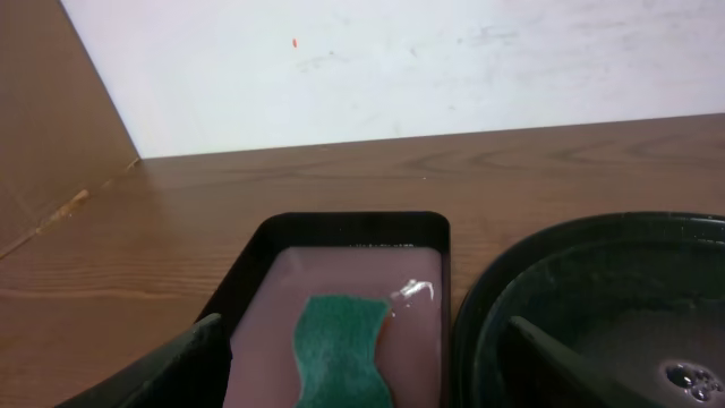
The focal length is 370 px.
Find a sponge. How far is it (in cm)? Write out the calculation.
Pixel: (340, 347)
Edge pixels: (295, 353), (374, 350)
Apparent size = sqrt((374 - 295)^2 + (353 - 350)^2) = 79 px
Physical size ≈ 5.5 cm
Distance from the camera = focal length * physical size / apparent size = 370 * 5.5 / 79 = 25.8 cm
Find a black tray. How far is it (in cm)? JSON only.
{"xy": [340, 227], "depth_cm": 37.8}
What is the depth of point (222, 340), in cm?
9.3
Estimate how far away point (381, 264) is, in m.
0.358
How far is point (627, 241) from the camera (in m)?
0.330
